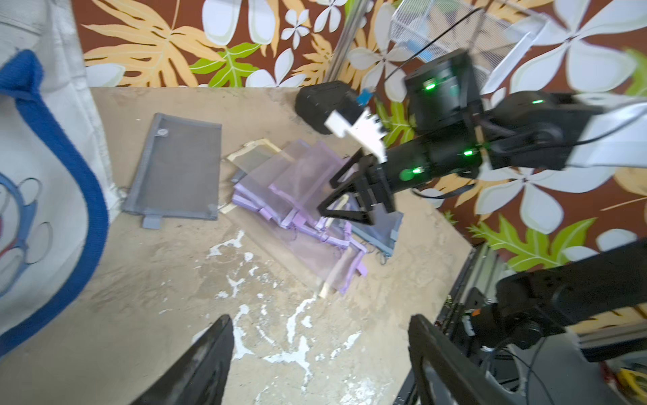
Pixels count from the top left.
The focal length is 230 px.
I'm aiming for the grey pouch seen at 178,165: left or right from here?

left

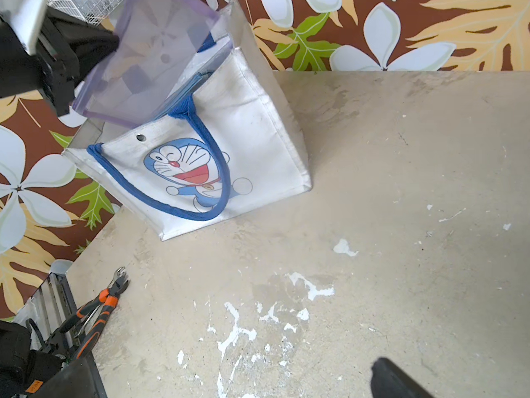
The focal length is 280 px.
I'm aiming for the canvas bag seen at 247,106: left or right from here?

right

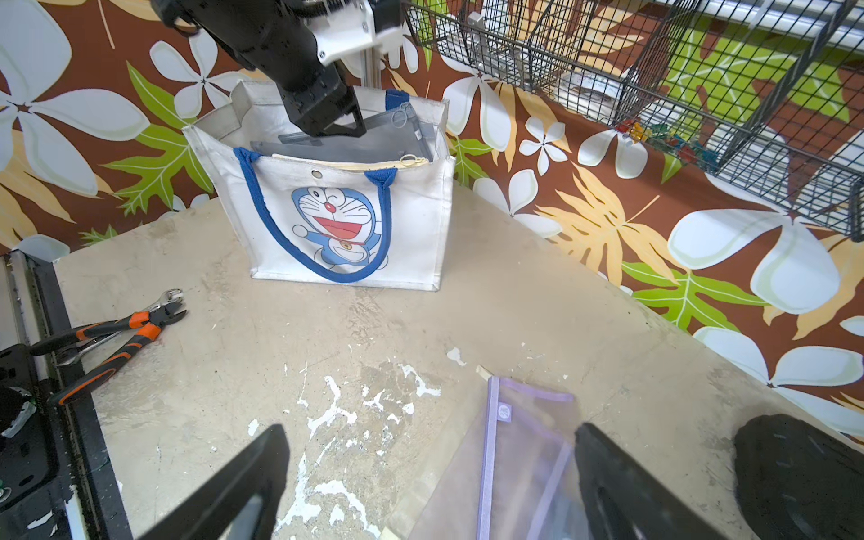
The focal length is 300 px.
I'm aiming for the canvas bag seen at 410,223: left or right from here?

left

